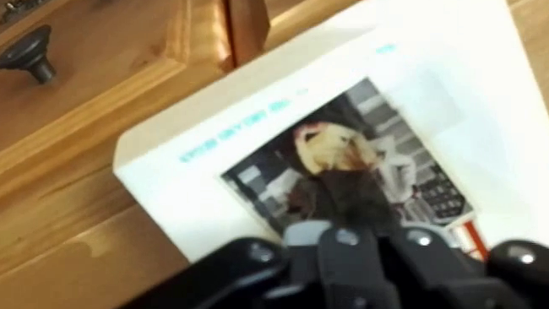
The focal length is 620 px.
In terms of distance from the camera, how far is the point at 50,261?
20.0 centimetres

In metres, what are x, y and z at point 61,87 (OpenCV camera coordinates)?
(-0.093, -0.029, 0.264)

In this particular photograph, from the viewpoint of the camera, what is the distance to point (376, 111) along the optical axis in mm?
161

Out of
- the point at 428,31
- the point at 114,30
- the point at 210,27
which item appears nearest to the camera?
the point at 428,31

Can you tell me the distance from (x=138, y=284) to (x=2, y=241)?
4.7cm

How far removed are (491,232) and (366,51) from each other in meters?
0.066

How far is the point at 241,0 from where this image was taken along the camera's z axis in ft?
0.894

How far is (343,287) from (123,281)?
123mm

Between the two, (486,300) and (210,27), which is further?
(210,27)

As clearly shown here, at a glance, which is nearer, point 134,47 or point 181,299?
point 181,299

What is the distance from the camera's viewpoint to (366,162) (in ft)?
0.547

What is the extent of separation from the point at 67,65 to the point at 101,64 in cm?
4.0

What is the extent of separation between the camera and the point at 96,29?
0.314m

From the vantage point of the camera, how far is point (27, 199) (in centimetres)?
20.1

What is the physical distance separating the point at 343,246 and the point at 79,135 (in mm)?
125

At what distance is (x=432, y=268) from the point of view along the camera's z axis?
0.118 metres

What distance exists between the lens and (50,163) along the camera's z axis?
0.211m

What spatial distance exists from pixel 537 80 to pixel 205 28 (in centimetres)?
12.4

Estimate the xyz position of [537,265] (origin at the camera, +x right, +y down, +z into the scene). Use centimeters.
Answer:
(4.9, 2.1, 12.0)

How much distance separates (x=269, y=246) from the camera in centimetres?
12.2

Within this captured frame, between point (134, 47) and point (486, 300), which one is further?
point (134, 47)

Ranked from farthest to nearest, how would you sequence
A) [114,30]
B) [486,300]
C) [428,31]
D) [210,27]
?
[114,30] > [210,27] > [428,31] > [486,300]

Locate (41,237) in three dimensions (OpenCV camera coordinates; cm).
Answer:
(-7.6, 2.7, 19.9)
